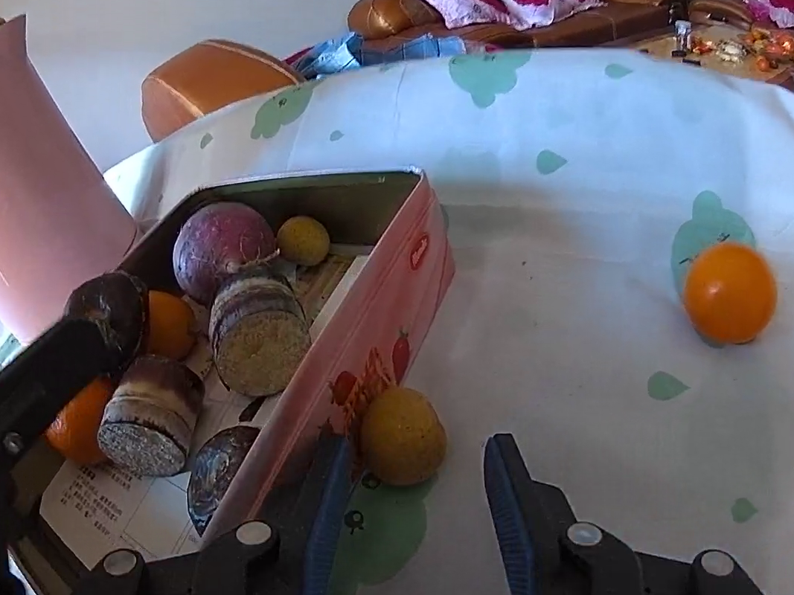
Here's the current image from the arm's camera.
How far is the orange from me, looking through this camera?
[A] 2.3 inches
[B] 10.6 inches
[C] 1.1 inches
[D] 5.0 inches
Answer: D
Planning a pinch grasp on the yellow fruit: how wide is it?
[A] 1.0 inches
[B] 1.8 inches
Answer: A
From the camera, how far is the yellow fruit?
[A] 17.7 inches
[B] 9.4 inches
[C] 5.0 inches
Answer: C
